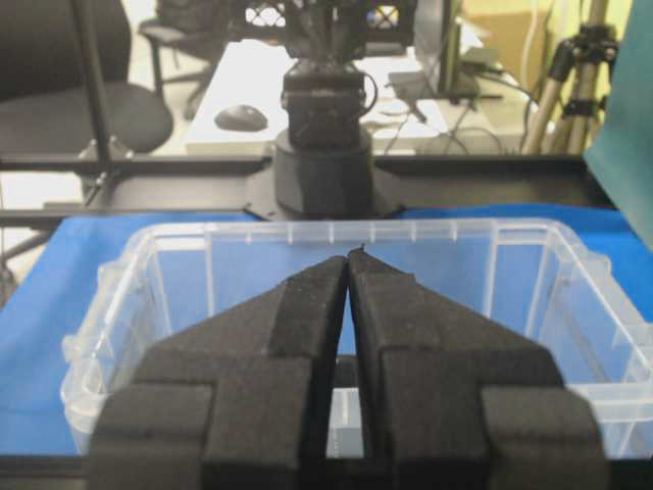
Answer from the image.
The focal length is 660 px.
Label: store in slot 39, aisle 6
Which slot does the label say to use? The label says to use slot 39.
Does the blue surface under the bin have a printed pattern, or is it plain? The blue surface looks plain, with no printed pattern.
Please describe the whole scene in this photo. Two dark gripper fingers reach over a clear plastic bin resting on a blue surface. Behind the bin are a black frame and a dark robot-like mount. Further back, there is a light desk with a computer mouse and cables, with office chairs to the left.
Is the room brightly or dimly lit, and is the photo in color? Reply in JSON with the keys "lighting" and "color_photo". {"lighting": "bright", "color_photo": true}
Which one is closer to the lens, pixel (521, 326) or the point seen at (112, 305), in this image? point seen at (112, 305)
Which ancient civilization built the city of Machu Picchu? Machu Picchu was built by the Inca.
